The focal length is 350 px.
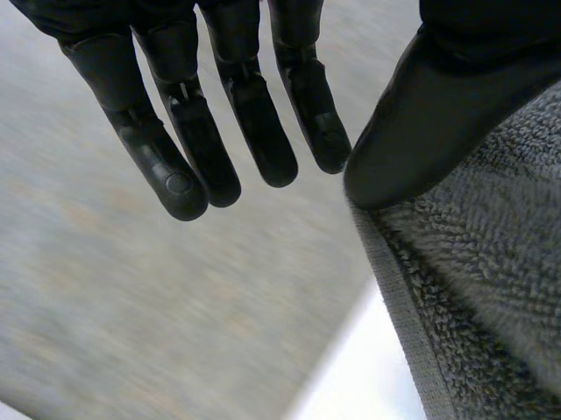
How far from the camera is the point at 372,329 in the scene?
1.674ft

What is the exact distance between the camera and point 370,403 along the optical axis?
16.17 inches

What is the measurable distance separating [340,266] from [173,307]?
10.70 inches

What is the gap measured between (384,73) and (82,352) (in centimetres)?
65.6

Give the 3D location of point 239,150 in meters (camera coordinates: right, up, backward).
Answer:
(-0.066, 0.100, -0.548)

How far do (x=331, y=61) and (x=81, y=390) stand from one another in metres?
0.648

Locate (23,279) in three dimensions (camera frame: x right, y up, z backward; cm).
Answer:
(-37.5, -9.7, -49.5)

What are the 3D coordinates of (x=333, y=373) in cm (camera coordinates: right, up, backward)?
(8.1, -24.8, -52.9)

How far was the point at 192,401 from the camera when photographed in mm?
527

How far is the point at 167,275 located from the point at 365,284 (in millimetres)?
318

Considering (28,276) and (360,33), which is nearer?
(28,276)

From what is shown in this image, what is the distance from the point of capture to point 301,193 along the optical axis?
1.842 ft

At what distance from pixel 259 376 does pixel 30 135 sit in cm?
50.3

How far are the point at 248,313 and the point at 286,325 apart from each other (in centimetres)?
6.4

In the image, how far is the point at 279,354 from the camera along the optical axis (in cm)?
54.9

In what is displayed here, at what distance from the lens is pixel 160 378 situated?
20.53 inches

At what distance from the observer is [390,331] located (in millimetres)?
466

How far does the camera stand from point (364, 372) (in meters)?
0.460

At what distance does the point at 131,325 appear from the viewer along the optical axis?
517 millimetres
